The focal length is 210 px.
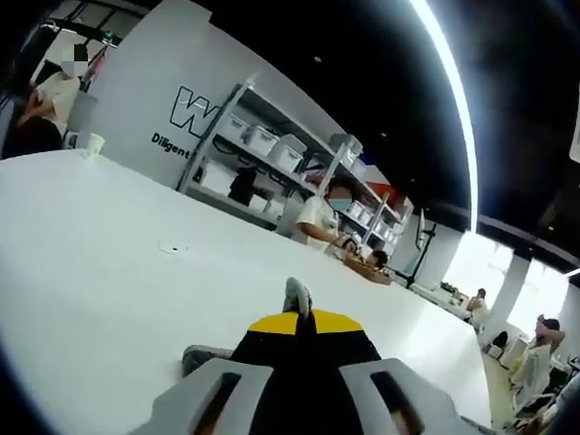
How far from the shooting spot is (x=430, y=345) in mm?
425

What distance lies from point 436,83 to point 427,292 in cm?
278.1

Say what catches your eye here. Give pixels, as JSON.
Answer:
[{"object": "white cup", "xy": [95, 143]}, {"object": "wide white table", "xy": [101, 238]}]

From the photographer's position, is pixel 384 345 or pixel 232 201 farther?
pixel 232 201

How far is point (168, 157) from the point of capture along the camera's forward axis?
206.7cm

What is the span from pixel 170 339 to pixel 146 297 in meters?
0.065

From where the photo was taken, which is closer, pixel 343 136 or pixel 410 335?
pixel 410 335

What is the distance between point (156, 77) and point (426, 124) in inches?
134.01

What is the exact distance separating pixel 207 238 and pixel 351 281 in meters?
0.663

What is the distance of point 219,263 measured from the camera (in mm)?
405

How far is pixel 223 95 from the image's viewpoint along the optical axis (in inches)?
85.18

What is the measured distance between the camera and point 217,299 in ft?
0.907

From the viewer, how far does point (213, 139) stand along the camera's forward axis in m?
2.268

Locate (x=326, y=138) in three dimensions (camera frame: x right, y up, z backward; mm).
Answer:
(593, 1300, -3250)

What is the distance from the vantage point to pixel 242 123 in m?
2.027

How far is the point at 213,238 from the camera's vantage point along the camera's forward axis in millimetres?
532

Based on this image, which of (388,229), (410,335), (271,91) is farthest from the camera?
(388,229)

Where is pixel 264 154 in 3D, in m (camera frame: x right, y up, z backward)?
(-0.275, 0.661, -2.131)
